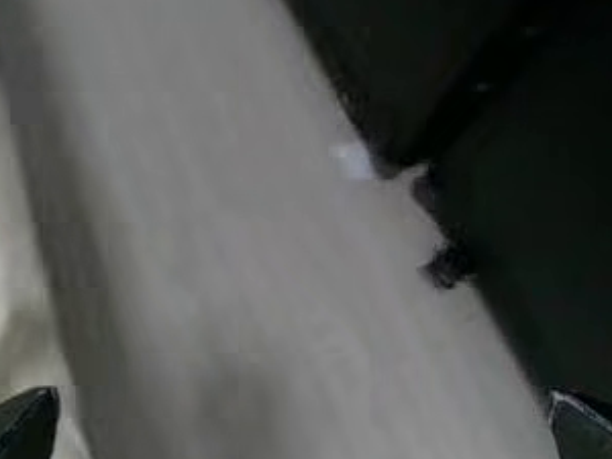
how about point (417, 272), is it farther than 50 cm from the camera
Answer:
Yes.
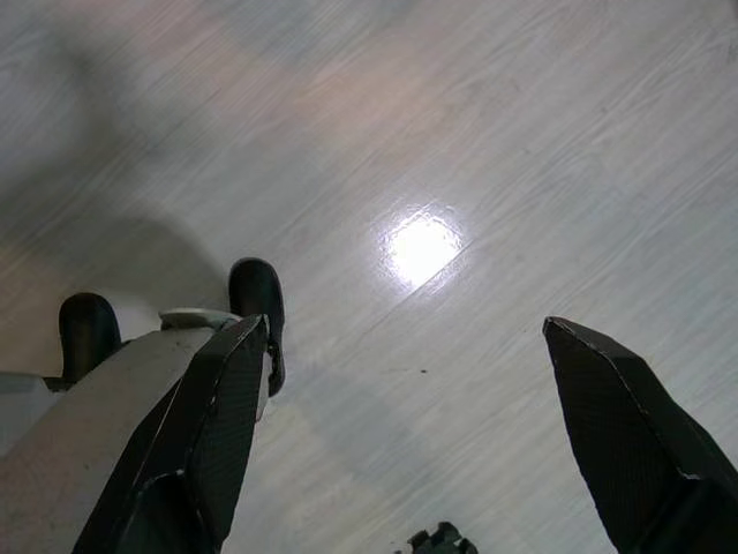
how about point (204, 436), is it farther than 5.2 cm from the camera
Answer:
Yes.
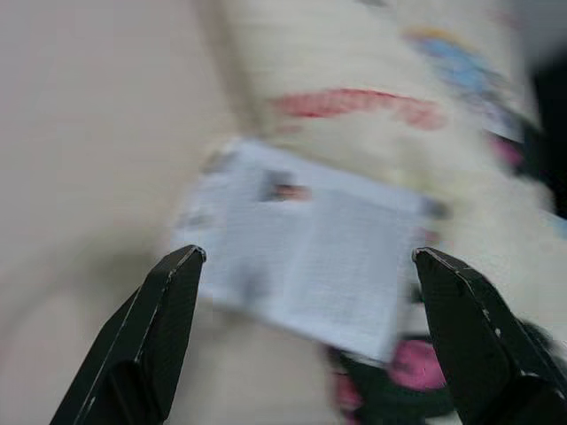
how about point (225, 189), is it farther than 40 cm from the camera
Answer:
No.
